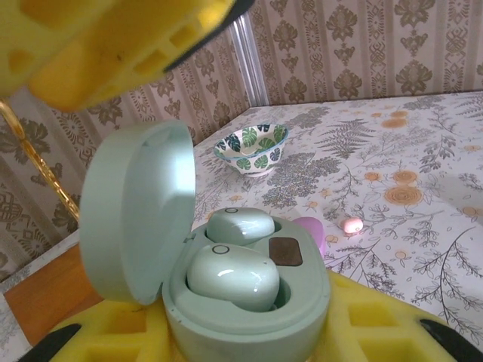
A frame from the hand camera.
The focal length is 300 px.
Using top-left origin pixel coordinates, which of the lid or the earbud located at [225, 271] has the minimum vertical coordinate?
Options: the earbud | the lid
the lid
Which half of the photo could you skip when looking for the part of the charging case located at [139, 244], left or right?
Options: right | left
right
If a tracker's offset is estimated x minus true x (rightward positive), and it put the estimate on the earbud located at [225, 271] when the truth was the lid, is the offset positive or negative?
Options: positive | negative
positive
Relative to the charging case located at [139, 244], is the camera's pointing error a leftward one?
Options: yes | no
no
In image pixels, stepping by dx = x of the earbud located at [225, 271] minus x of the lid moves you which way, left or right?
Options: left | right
right
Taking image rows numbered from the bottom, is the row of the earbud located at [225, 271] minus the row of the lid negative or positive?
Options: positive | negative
negative
